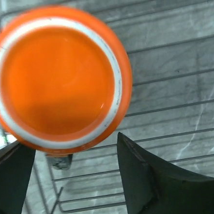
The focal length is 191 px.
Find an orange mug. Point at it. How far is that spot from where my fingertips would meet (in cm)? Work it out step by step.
Where the fingertips would meet: pixel (75, 139), depth ≈ 14.9 cm
Orange mug: pixel (58, 77), depth ≈ 10.2 cm
Ahead = object depth − fingertip depth = 10.2 − 14.9 = -4.7 cm
Right of the fingertips ≈ -0.8 cm
Down from the fingertips ≈ -3.9 cm
Total distance = √(ahead² + right² + down²) = √((-4.7)² + (-0.8)² + (-3.9)²) = 6.2 cm
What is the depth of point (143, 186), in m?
0.085
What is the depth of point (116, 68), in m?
0.096
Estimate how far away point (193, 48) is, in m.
0.197
